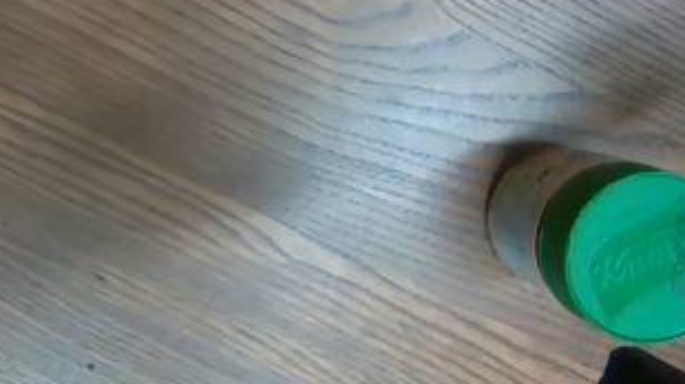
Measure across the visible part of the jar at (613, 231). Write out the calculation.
Real size ≈ 6.1 cm
Opposite edges: (587, 322), (634, 163)
Size in pixels = √((634 - 587)² + (322 - 163)²) = 166 px
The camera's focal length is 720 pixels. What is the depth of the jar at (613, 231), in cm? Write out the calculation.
Distance = focal length × real size / size in pixels = 720 × 6.1 / 166 = 26.5 cm
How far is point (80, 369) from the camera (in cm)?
34.9
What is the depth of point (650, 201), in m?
0.261
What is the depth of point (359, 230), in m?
0.347
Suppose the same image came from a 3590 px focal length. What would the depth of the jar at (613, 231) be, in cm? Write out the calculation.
Distance = focal length × real size / size in pixels = 3590 × 6.1 / 166 = 131.9 cm
